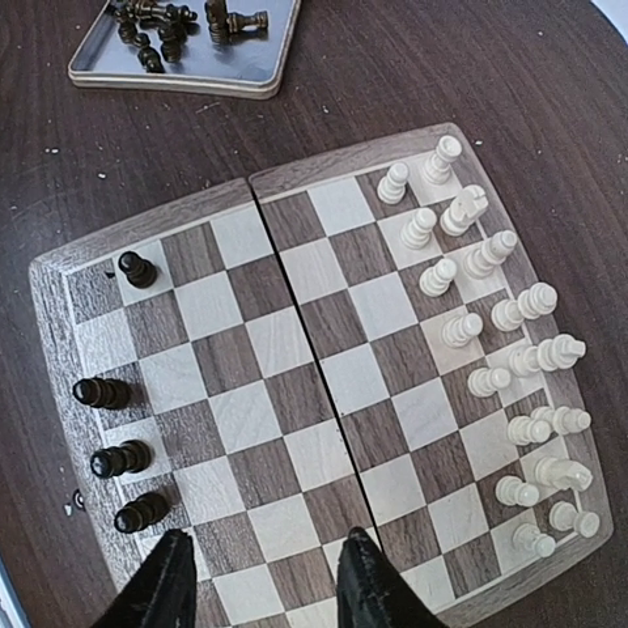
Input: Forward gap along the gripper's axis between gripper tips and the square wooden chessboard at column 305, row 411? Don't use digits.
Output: Five inches
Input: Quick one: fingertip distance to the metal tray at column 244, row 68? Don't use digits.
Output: Twelve inches
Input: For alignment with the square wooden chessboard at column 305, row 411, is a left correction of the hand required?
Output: No
